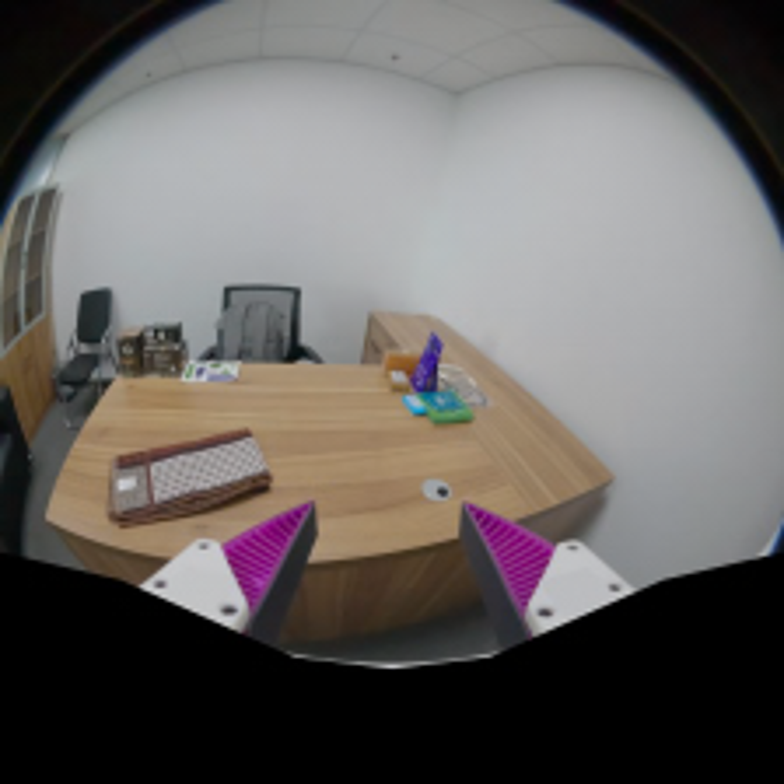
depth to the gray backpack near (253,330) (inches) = 50.3
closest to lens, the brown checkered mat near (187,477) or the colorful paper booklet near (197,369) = brown checkered mat
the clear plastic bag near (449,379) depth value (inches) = 45.7
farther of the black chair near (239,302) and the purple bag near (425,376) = black chair
